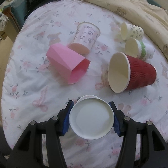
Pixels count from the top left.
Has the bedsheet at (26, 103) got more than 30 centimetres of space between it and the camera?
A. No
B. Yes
A.
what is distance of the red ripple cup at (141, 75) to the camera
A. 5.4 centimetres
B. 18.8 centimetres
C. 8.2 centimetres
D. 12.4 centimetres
D.
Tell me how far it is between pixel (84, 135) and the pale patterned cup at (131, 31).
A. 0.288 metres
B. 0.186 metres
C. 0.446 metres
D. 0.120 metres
A.
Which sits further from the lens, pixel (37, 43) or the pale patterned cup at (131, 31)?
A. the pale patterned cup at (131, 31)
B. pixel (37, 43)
B.
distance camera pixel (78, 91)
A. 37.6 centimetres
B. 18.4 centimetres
B.
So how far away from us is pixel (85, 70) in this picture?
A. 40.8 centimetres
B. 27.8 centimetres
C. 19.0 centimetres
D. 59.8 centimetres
C.
